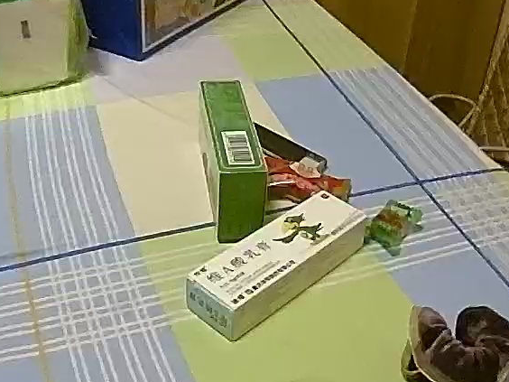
How do I get the white box @ (287, 255) to the location of the green box @ (236, 177)? Answer in camera directions: left/right, up/down, forward/back. Give it in centimetres.
left 2.9, up 4.8, forward 1.2
Is the 7 cm opening of the gripper wide enough for the white box @ (287, 255)? (Y/N)
Y
